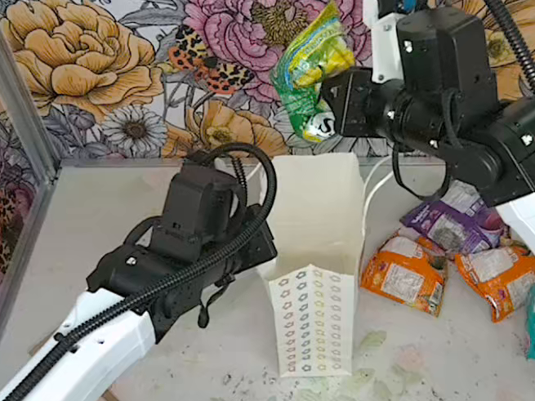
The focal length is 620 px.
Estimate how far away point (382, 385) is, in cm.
93.9
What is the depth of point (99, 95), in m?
1.156
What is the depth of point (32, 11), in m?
1.021
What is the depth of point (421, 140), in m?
0.548
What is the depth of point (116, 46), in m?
1.076
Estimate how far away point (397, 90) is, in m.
0.580
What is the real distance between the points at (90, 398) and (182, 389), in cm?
46.5
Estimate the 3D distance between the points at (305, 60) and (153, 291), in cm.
28.0
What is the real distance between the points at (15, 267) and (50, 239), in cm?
8.0
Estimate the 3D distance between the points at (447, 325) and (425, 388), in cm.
11.8
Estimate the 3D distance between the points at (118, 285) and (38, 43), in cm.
71.5
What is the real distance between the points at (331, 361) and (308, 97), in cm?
42.2
